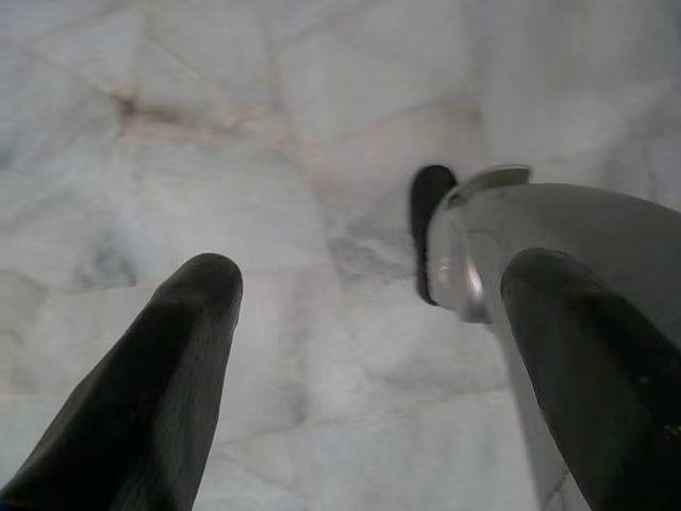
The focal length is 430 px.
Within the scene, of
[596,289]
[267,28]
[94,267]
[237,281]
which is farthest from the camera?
[94,267]

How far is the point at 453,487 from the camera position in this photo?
0.67 m

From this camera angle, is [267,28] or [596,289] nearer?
[596,289]

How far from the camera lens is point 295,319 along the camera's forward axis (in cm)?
62.9

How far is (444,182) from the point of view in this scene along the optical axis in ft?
1.89

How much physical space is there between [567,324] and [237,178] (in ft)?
1.87

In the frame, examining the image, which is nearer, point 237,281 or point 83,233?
point 237,281

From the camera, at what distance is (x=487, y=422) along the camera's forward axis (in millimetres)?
647

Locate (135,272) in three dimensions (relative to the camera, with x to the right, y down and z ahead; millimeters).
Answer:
(-308, 19, 633)

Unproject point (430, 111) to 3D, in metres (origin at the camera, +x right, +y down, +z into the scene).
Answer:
(0.115, -0.195, 0.565)

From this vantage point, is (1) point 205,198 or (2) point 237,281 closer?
(2) point 237,281

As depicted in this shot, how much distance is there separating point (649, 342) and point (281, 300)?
0.58 metres

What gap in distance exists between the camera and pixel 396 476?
0.68 meters

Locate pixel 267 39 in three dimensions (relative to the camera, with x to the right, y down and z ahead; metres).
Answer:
(-0.099, -0.287, 0.558)

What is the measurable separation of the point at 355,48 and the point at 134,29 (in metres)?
0.30

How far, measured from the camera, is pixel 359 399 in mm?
649

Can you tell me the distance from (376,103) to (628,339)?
54.7 cm

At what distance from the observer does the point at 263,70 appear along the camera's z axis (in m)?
0.57

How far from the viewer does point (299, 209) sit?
59.8 centimetres

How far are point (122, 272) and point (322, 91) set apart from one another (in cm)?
39.2

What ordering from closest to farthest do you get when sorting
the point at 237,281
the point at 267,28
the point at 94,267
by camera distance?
the point at 237,281
the point at 267,28
the point at 94,267

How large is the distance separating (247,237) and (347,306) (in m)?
0.17

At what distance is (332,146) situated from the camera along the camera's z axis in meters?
0.58
